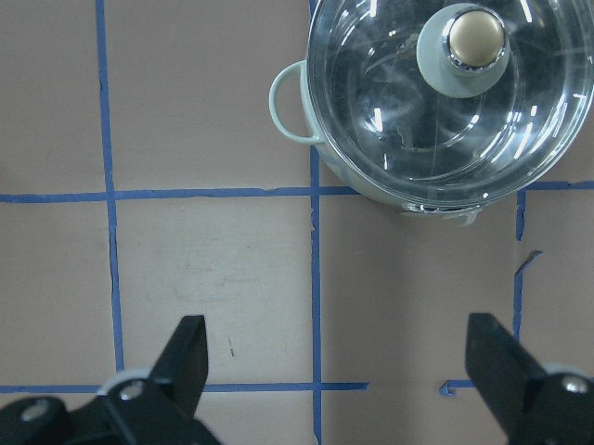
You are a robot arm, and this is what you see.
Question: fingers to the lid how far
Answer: 13.7 inches

